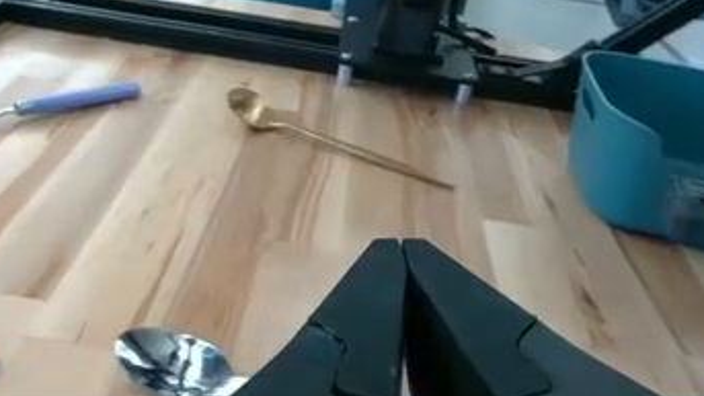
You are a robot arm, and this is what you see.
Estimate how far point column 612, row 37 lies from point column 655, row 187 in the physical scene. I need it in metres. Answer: 0.216 m.
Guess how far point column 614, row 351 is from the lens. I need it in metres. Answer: 0.344 m.
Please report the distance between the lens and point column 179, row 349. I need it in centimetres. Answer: 28.4 cm.
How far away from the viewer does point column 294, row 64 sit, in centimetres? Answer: 59.6 cm.
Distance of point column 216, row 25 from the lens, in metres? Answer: 0.627 m.
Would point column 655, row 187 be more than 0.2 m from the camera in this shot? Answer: Yes.
